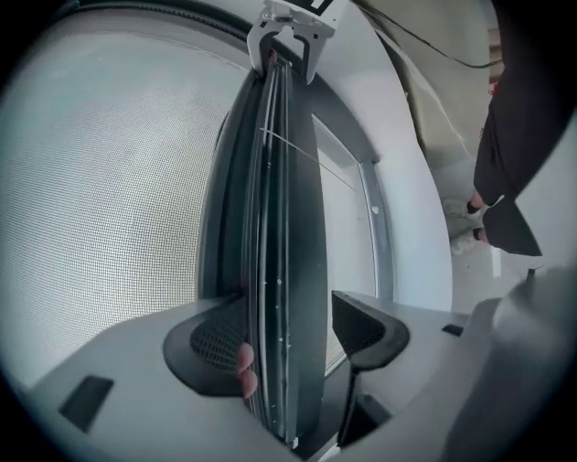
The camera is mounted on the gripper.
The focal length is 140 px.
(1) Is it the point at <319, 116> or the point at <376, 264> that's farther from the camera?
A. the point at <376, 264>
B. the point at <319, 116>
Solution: A
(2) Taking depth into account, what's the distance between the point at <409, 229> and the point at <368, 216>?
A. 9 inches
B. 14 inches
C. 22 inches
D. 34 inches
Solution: A
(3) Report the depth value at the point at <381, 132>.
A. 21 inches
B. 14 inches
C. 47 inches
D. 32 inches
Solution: A
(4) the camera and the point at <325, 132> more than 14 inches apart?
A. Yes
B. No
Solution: A
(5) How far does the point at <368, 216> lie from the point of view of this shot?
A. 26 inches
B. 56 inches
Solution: A
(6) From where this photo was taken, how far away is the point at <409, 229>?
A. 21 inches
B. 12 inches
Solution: A
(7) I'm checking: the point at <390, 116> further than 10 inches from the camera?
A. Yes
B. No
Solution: A
